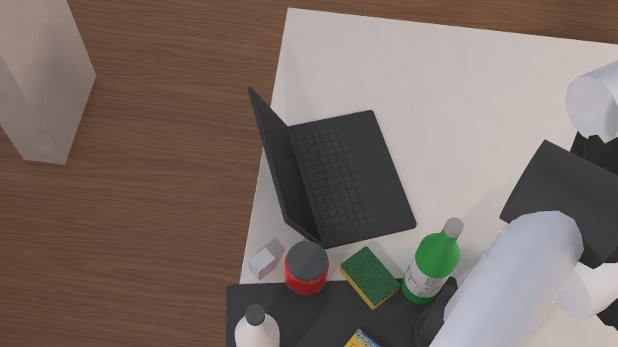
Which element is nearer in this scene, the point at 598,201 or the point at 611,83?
the point at 598,201

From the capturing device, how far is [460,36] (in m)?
1.672

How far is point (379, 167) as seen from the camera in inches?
57.02

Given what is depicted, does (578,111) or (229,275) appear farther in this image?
(229,275)

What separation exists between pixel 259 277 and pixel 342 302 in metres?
0.178

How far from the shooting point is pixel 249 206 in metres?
2.359

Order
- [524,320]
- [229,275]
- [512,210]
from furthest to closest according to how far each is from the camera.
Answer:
[229,275] → [512,210] → [524,320]

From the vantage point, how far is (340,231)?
4.477ft

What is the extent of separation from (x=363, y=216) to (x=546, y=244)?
722mm

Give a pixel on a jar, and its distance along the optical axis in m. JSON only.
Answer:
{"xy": [306, 268], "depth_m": 1.232}

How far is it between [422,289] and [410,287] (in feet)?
0.106

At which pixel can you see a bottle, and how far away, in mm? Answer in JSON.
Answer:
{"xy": [257, 339], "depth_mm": 1027}

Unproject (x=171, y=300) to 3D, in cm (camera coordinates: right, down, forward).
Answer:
(-47.2, 43.7, 216.7)

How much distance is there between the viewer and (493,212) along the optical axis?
4.653 ft

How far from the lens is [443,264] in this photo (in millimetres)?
1132

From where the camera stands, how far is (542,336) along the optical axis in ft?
4.210

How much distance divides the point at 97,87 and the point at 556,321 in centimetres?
200.2

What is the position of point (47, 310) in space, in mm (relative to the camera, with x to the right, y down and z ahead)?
(-888, 464, 2131)

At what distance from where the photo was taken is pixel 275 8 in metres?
2.856

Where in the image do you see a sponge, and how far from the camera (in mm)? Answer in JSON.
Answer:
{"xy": [369, 277], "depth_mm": 1291}
